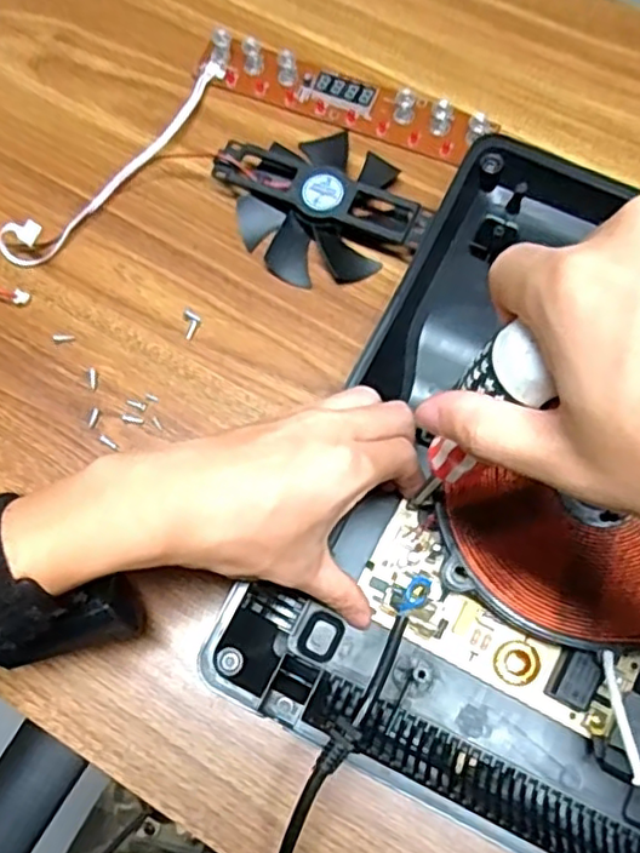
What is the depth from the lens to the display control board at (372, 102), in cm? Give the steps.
Edge pixels: (212, 40), (498, 131)
True size parallel to the image plane ≈ 19.7 cm
Size in the image = √((498 − 212)² + (131 − 40)²) = 300 px
Focal length ≈ 730 px
Depth = focal length × true size ÷ size in the image = 730 × 19.7 ÷ 300 = 47.9 cm
